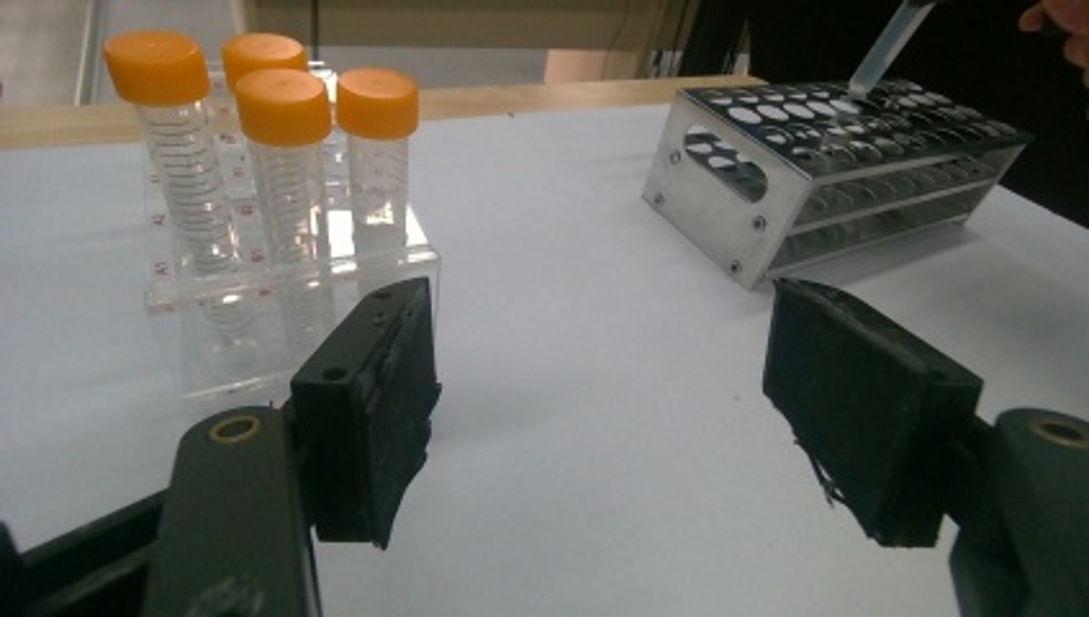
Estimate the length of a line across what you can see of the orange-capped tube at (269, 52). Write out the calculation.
True size ≈ 1.9 cm
Endpoints: (224, 65), (298, 45)
Size in pixels = √((298 - 224)² + (65 - 45)²) = 77 px
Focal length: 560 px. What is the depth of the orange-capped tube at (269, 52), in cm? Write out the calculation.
Depth = focal length × true size / size in pixels = 560 × 1.9 / 77 = 13.8 cm
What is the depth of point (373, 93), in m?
0.138
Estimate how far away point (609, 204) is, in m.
0.358
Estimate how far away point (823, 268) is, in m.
0.346
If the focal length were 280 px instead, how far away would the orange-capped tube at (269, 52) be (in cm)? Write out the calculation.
Depth = focal length × true size / size in pixels = 280 × 1.9 / 77 = 6.9 cm
